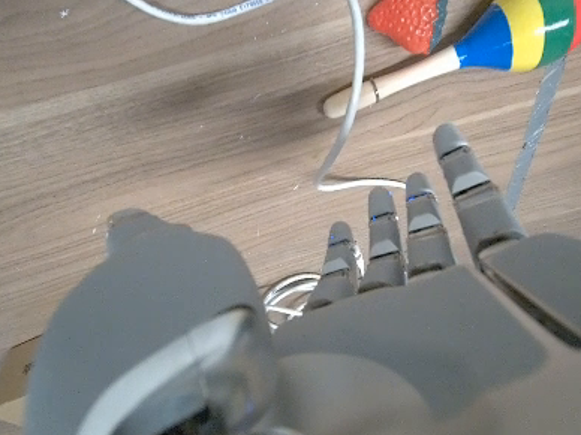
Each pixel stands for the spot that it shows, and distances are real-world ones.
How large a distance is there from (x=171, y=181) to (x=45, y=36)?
126mm

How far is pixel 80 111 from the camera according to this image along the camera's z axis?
0.248m

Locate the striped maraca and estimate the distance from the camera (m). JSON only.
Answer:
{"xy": [506, 30], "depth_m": 0.215}

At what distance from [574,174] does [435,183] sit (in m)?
0.179

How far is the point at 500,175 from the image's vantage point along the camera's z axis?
0.360 metres

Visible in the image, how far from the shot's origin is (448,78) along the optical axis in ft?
0.908

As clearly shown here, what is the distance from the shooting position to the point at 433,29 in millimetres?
210

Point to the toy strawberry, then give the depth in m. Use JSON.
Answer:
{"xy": [408, 11], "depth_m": 0.209}

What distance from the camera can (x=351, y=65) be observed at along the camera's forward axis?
0.257 metres

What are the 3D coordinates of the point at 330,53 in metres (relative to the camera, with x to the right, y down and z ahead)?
(0.030, -0.115, 0.249)

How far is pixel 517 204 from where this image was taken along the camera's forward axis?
0.397 m

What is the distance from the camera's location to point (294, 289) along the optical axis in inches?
16.41

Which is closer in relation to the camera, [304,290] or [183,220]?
[183,220]

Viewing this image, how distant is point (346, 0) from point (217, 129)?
13.1 centimetres

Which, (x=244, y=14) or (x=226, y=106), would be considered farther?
(x=226, y=106)

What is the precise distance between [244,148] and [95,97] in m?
0.116

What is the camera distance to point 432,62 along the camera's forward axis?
242mm

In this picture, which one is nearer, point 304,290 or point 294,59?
point 294,59

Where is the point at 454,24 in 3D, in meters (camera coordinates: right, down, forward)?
(0.126, -0.137, 0.249)
